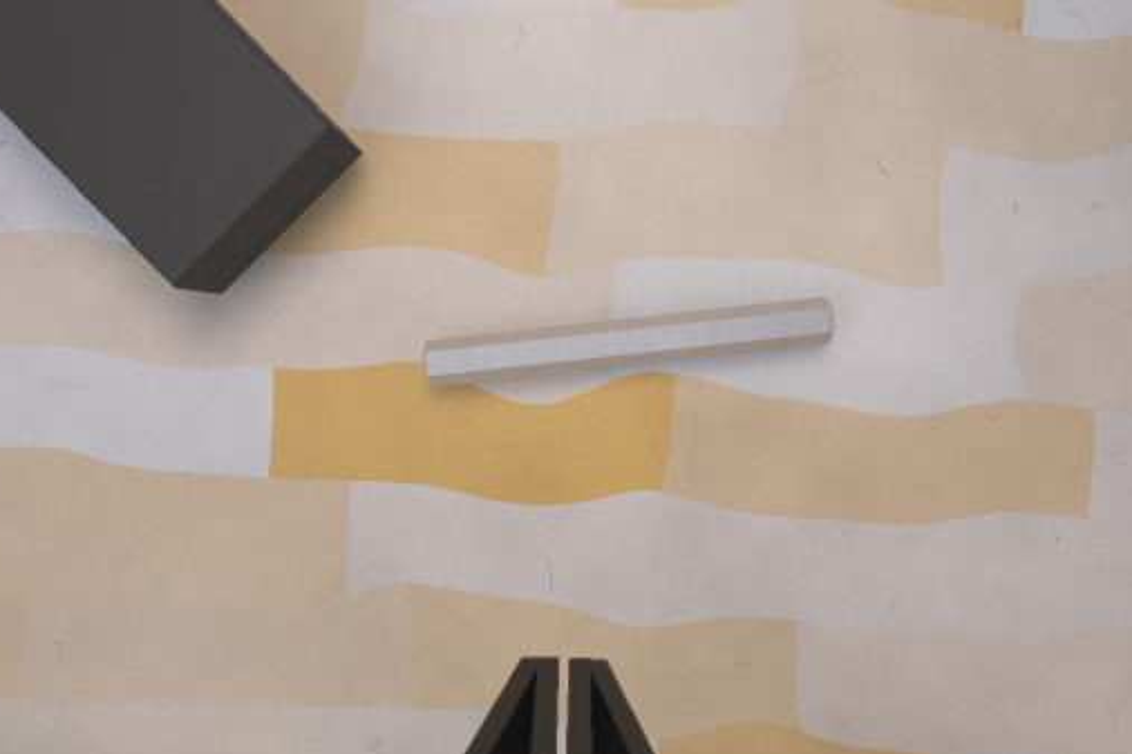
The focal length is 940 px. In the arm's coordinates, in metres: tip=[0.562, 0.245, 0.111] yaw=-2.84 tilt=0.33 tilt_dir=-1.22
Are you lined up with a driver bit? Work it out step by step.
Driver bit: at (629, 341)
Going straight down, the gripper lands at: (574, 545)
Gap right in the picture ≈ 0.009 m
Gap up in the picture ≈ 0.038 m
Picture right, in the arm's axes = (cos(yaw), sin(yaw)) = (cos(-2.84), sin(-2.84)) = (-0.955, -0.297)
Picture up, in the arm's axes = (-sin(yaw), cos(yaw)) = (0.297, -0.955)
Move = gap right × picture right + gap up × picture up = 0.009 × (-0.955, -0.297) + 0.038 × (0.297, -0.955) = (0.003, -0.039) m
New position = tip + move = (0.562, 0.245) + (0.003, -0.039) = (0.565, 0.206) m
Length of the move = √(0.003² + (-0.039)²) = 0.039 m
Lined up (within 0.02 m)? 0.039 ≥ 0.02, so no
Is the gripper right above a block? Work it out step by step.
Block: at (153, 119)
Going straight down, the gripper lands at: (574, 545)
Gap right in the picture ≈ -0.068 m
Gap up in the picture ≈ 0.070 m
Picture right, in the arm's axes = (cos(yaw), sin(yaw)) = (cos(-2.84), sin(-2.84)) = (-0.955, -0.297)
Picture up, in the arm's axes = (-sin(yaw), cos(yaw)) = (0.297, -0.955)
Move = gap right × picture right + gap up × picture up = -0.068 × (-0.955, -0.297) + 0.070 × (0.297, -0.955) = (0.086, -0.047) m
New position = tip + move = (0.562, 0.245) + (0.086, -0.047) = (0.648, 0.198) m
Length of the move = √(0.086² + (-0.047)²) = 0.098 m
Lined up (within 0.02 m)? 0.098 ≥ 0.02, so no
